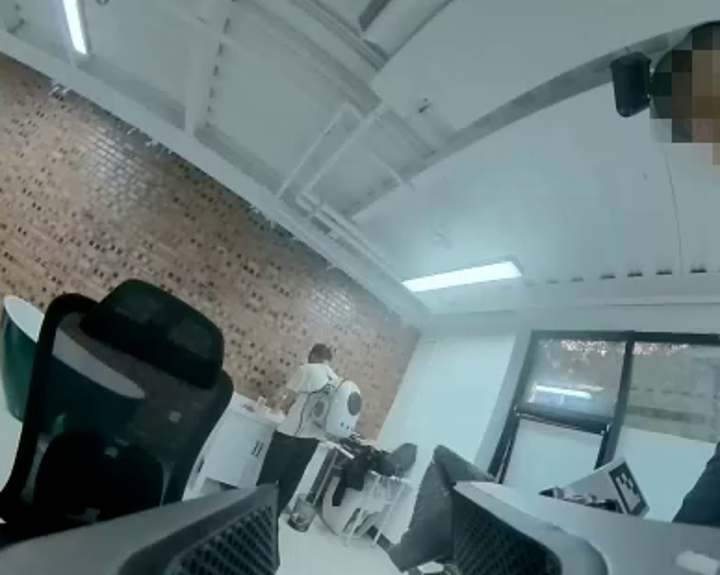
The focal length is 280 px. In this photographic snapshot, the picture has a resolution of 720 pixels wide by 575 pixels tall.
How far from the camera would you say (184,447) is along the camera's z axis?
611 mm

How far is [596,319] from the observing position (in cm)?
215.6

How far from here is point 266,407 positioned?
2411 millimetres

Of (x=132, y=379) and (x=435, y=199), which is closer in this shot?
(x=132, y=379)

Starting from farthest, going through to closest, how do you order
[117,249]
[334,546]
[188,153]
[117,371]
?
1. [188,153]
2. [117,249]
3. [334,546]
4. [117,371]

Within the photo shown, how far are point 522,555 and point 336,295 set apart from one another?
3120 millimetres

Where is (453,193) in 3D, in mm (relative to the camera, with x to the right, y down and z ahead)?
(736, -769, 2211)

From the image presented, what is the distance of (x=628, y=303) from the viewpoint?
6.049 feet

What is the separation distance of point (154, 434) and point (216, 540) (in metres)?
0.762

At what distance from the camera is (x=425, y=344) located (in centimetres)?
348.2

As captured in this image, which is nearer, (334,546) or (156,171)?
(334,546)

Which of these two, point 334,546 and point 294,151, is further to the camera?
point 294,151

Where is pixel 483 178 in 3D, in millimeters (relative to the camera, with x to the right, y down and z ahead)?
(878, -817, 1958)

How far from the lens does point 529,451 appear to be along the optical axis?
1972 millimetres

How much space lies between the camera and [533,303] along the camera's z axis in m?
2.544

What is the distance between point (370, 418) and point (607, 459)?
247.3 centimetres

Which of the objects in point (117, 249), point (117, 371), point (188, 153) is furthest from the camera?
point (188, 153)

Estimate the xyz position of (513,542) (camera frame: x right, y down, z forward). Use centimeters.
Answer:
(4.7, 7.4, 5.5)

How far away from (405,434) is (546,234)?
2.439 metres

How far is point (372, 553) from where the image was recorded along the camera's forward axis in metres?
1.818

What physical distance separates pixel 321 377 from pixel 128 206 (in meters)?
2.320

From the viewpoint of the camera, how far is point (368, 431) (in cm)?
304.6

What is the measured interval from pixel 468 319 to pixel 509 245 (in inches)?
44.12
